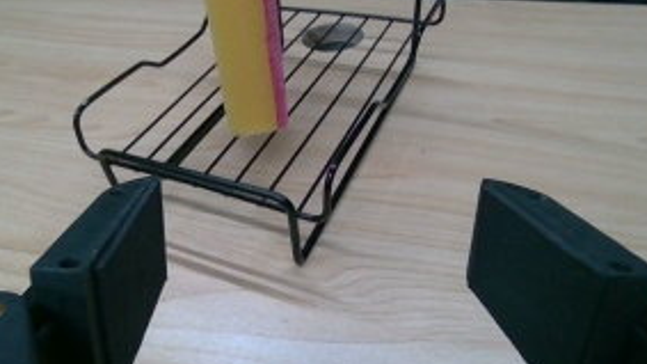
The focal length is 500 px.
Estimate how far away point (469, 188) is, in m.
0.261
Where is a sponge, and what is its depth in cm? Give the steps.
Position in the image: (241, 44)
Edge pixels: (212, 28), (277, 20)
Size in pixels = √((277 - 212)² + (28 - 20)²) = 65 px
Physical size ≈ 2.9 cm
Distance from the camera = focal length · physical size / size in pixels = 500 · 2.9 / 65 = 22.3 cm
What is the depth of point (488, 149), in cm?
28.1
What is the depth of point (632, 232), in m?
0.228
